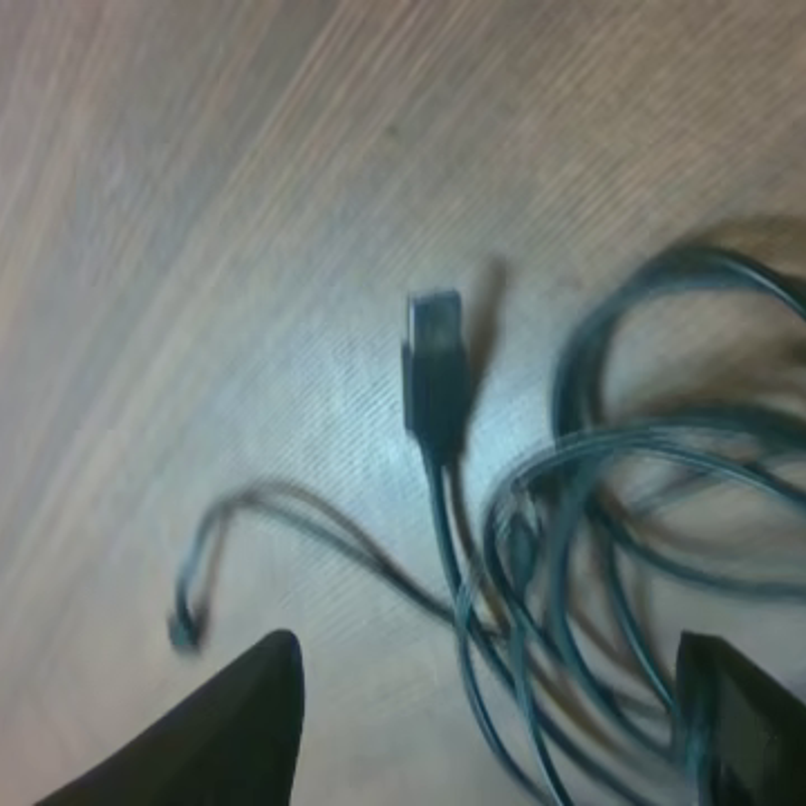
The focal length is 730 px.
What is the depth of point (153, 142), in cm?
21.8
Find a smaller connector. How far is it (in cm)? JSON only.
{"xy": [433, 350], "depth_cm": 18.2}
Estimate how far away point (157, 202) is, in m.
0.224
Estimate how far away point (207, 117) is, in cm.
20.5
